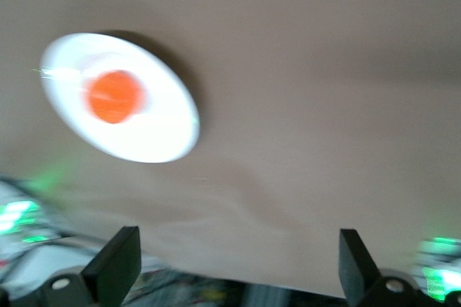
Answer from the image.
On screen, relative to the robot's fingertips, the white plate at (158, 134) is higher.
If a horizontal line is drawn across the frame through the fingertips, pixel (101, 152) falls above it.
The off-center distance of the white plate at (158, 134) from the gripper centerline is 15 cm left.
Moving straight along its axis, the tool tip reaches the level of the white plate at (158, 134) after 37 cm.
